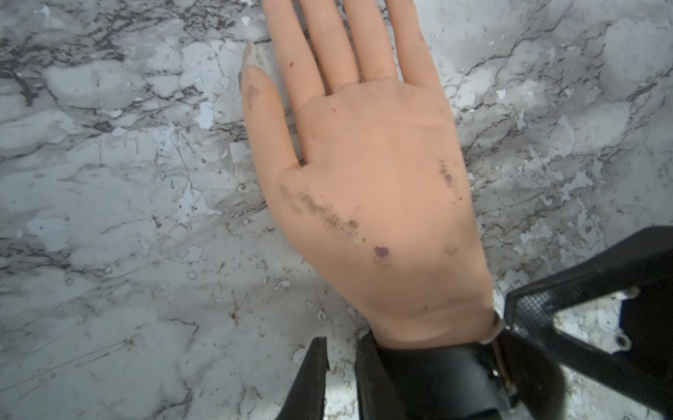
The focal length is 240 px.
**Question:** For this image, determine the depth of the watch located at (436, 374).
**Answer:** 86 mm.

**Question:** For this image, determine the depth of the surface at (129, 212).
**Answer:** 110 mm.

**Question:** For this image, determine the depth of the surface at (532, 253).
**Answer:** 140 mm.

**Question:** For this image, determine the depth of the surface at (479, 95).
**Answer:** 144 mm.

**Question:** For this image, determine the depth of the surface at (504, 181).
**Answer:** 141 mm.

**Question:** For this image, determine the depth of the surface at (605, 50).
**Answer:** 162 mm.

